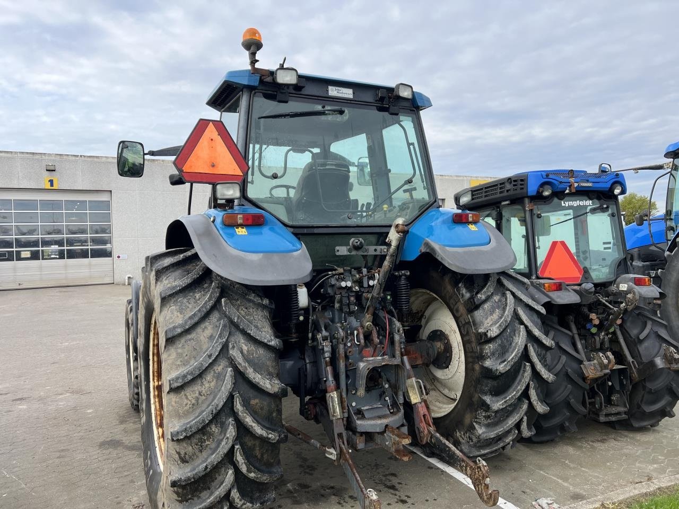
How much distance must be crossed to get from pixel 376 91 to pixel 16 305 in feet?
43.0

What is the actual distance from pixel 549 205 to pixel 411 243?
7.77 feet

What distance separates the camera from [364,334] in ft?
9.72

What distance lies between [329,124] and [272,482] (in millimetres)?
2276

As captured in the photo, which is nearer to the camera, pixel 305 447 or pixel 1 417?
pixel 305 447

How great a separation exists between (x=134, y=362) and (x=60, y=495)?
59.5 inches

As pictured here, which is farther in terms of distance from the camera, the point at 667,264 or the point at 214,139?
the point at 667,264

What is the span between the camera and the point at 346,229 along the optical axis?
327cm

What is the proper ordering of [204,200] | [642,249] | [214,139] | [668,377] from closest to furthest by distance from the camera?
[214,139] → [668,377] → [642,249] → [204,200]

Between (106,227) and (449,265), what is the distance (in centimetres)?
1735

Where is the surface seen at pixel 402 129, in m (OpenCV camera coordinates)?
(0.47, -0.93, 3.73)

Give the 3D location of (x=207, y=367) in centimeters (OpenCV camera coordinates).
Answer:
(-61, 52, 231)

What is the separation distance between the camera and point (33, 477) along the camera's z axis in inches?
135

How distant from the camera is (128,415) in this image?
4.70 meters

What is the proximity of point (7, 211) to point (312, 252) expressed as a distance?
17090mm

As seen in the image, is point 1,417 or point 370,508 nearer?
point 370,508

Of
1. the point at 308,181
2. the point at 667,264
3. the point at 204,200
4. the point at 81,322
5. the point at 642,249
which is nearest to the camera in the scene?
the point at 308,181

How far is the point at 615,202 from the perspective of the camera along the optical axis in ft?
16.9

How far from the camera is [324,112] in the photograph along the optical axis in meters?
3.39

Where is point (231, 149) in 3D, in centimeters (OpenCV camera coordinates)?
(-62, -60, 288)

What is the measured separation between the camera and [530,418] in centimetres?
326

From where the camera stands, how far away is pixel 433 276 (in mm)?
3391

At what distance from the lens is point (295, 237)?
10.0 feet
